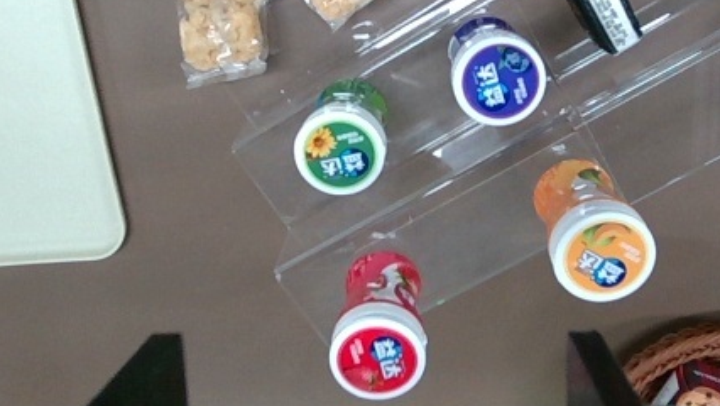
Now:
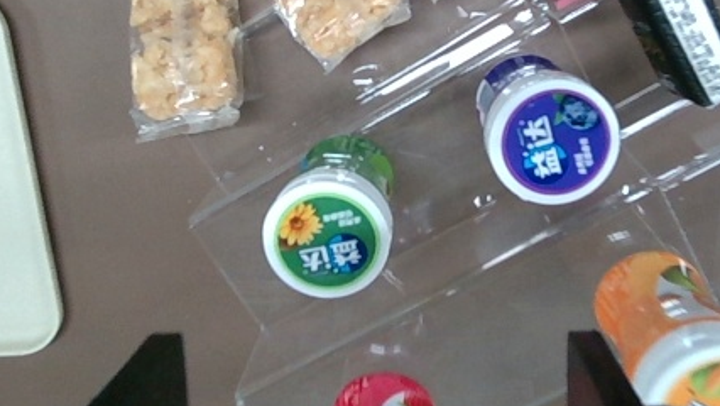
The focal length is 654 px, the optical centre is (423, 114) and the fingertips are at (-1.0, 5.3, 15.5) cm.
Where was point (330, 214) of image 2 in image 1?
[342, 134]
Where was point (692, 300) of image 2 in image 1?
[594, 188]
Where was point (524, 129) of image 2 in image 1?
[478, 72]
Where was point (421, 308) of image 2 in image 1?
[409, 203]
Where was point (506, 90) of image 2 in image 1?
[467, 43]
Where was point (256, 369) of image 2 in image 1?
[288, 253]
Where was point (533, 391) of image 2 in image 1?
[491, 263]
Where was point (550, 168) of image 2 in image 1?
[496, 99]
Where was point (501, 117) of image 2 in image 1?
[461, 64]
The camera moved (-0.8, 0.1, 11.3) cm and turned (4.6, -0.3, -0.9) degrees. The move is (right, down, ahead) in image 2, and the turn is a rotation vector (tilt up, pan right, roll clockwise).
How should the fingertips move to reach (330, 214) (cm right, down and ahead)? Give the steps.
In image 1: (342, 134)
Lens distortion: small
Corrected for the turn = (342, 134) rotated by (-4.6, 0.3, 0.9) degrees = (344, 186)
Shift in y = 186 - 214 = -28 px
Pixels from centre = 186 - 114 = 72 px
Depth = (focal length · move down - pixels from centre · move ahead) / shift = (654 · 0.1 - 72 · 11.3) / (-28) = (65.4 - 813.6) / (-28) = -748.2 / (-28) = 26.7 cm
Right of the camera = (x - centre x) · depth / focal length = (330 - 423) · 26.7 / 654 = -3.8 cm
Down from the camera = (y - centre y) · depth / focal length = (214 - 114) · 26.7 / 654 = 4.1 cm
Offset = (right, down, depth) - fingertips = (-3.8, 4.1, 26.7) - (-1.0, 5.3, 15.5) = (-2.8, -1.2, 11.2) cm
Is that point where the fingertips would close? no
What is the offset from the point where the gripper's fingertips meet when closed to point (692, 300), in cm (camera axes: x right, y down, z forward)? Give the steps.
In image 1: (594, 188)
Lens distortion: small
Corrected for the turn = (594, 188) rotated by (-4.6, 0.3, 0.9) degrees = (598, 245)
Shift in x = 598 - 692 = -94 px
Pixels from centre = 598 - 423 = 175 px
Depth = (focal length · move right - pixels from centre · move ahead) / shift = (654 · (-0.8) - 175 · 11.3) / (-94) = (-523.2 - 1977.5) / (-94) = -2500.7 / (-94) = 26.6 cm
Right of the camera = (x - centre x) · depth / focal length = (692 - 423) · 26.6 / 654 = 10.9 cm
Down from the camera = (y - centre y) · depth / focal length = (300 - 114) · 26.6 / 654 = 7.6 cm
Offset = (right, down, depth) - fingertips = (10.9, 7.6, 26.6) - (-1.0, 5.3, 15.5) = (11.9, 2.3, 11.1) cm
Is that point where the fingertips would close? no
